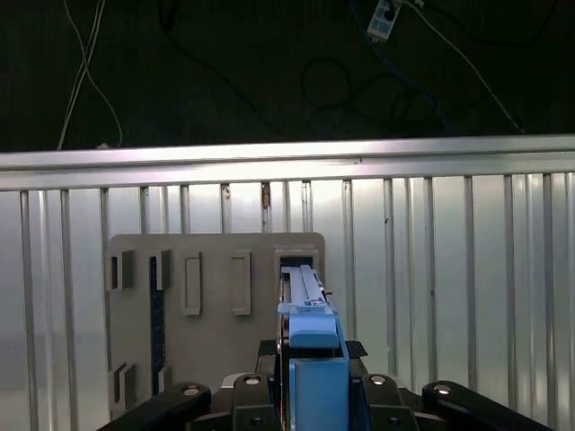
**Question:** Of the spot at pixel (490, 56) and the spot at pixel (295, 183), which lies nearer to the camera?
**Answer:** spot at pixel (295, 183)

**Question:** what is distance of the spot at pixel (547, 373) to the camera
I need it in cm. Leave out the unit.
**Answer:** 35.2

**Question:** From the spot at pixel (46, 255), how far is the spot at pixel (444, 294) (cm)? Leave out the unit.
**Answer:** 39.6

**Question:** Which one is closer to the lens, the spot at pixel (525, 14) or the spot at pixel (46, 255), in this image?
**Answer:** spot at pixel (46, 255)

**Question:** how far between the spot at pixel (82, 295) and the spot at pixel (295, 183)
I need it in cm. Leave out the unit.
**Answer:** 23.9

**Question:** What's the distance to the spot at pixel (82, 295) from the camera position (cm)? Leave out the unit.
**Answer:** 35.1

